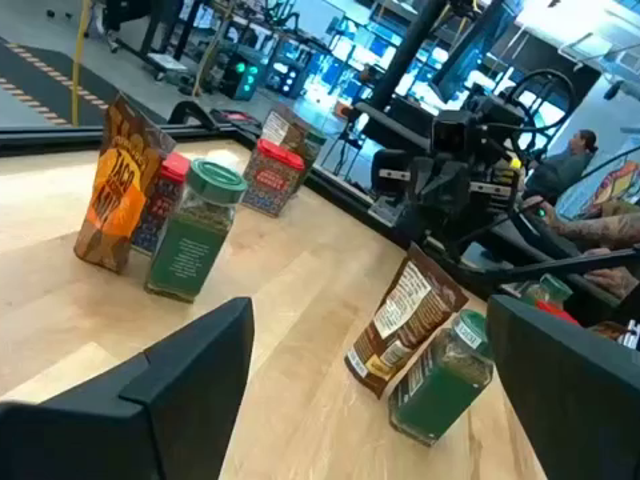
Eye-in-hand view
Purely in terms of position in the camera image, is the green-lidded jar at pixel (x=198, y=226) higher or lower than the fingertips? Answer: higher
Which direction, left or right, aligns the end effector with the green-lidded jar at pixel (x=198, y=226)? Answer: left
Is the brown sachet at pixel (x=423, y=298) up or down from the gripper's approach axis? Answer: down
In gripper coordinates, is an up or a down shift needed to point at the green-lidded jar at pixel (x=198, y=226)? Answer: down
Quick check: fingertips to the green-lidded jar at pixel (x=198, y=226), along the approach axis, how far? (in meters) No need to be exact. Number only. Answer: 0.20
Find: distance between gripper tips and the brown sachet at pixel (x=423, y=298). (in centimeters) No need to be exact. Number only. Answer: 24
